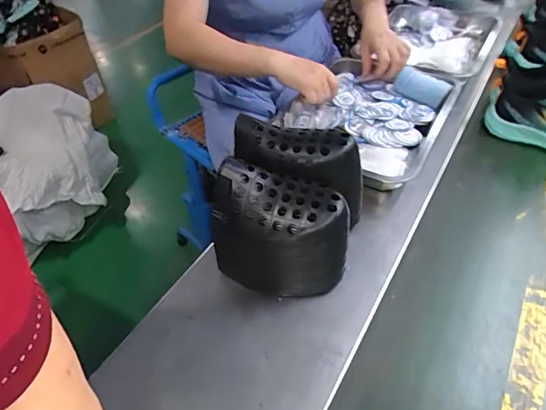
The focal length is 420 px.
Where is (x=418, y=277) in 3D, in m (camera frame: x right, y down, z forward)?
(0.196, 0.098, 0.571)

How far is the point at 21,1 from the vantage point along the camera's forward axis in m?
1.70

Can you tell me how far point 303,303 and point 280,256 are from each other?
3.19 inches

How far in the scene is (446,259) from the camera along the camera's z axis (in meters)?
0.60

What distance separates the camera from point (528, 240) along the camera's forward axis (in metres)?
0.60

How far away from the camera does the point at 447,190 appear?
2.198ft

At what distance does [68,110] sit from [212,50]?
845 mm

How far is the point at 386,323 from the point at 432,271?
11.6 centimetres

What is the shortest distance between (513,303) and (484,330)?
2.02 inches

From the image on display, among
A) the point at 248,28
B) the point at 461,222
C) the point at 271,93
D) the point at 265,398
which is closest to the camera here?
the point at 265,398

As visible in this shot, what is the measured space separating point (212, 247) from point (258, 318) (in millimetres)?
108

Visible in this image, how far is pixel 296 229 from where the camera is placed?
1.538 feet

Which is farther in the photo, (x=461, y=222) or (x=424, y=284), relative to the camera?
(x=461, y=222)

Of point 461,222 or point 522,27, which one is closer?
point 461,222

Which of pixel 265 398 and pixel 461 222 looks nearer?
pixel 265 398

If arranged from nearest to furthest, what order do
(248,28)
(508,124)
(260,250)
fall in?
(260,250)
(508,124)
(248,28)

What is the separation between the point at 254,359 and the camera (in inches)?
18.59

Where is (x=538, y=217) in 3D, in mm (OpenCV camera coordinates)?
(397, 19, 635)

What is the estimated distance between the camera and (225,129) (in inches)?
37.79

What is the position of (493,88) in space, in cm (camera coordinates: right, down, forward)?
(39.9, -21.0, 76.6)

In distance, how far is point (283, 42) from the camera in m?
0.92

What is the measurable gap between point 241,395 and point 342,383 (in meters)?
0.11

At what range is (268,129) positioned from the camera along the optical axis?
52.3 cm
